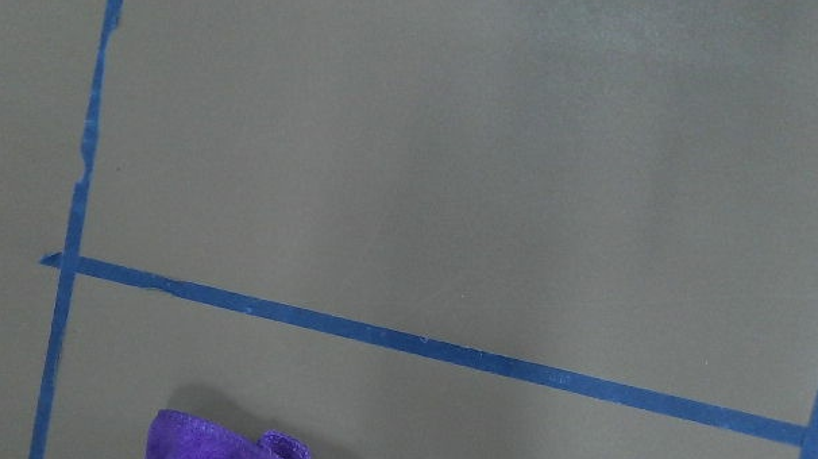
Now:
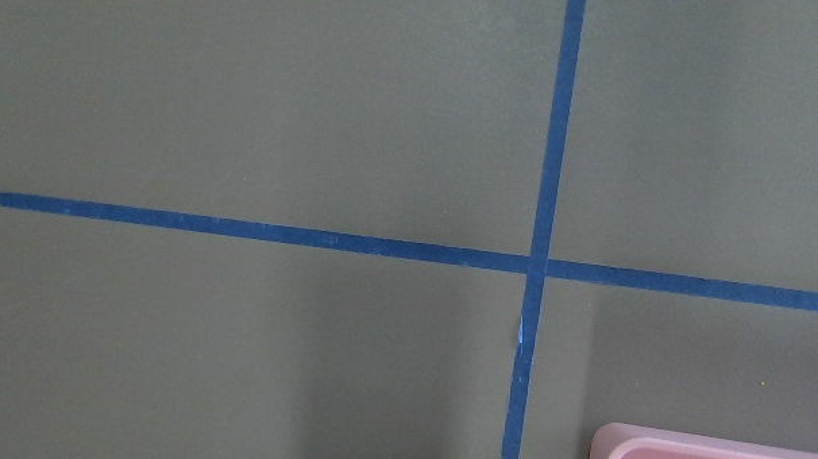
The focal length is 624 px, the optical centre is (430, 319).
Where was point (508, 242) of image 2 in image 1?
[782, 407]
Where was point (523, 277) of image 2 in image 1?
[796, 450]
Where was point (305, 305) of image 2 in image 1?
[523, 451]
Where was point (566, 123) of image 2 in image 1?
out of view
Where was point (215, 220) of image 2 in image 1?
[422, 340]
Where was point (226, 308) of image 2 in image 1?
[428, 442]
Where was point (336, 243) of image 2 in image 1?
[567, 384]
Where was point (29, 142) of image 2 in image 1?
[206, 225]
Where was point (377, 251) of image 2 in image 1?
[616, 399]
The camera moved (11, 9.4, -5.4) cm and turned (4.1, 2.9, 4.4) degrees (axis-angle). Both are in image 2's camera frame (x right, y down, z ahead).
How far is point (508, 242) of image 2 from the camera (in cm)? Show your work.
Same point in image 1: (782, 407)
Lens distortion: small
With the camera's turn undone = (782, 407) rotated by (-4.1, -2.9, -4.4) degrees = (752, 424)
Shift in x = 752 - 508 = 244 px
Pixels from centre = 752 - 430 = 322 px
Depth = (focal length * move right - pixels from centre * move ahead) / shift = (624 * 11 - 322 * (-5.4)) / 244 = (6864 - (-1738.8)) / 244 = 8602.8 / 244 = 35.3 cm
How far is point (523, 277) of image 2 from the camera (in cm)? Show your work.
Same point in image 1: (796, 450)
Lens distortion: small
With the camera's turn undone = (796, 450) rotated by (-4.1, -2.9, -4.4) degrees = (771, 466)
Shift in x = 771 - 523 = 248 px
Pixels from centre = 771 - 430 = 341 px
Depth = (focal length * move right - pixels from centre * move ahead) / shift = (624 * 11 - 341 * (-5.4)) / 248 = (6864 - (-1841.4)) / 248 = 8705.4 / 248 = 35.1 cm
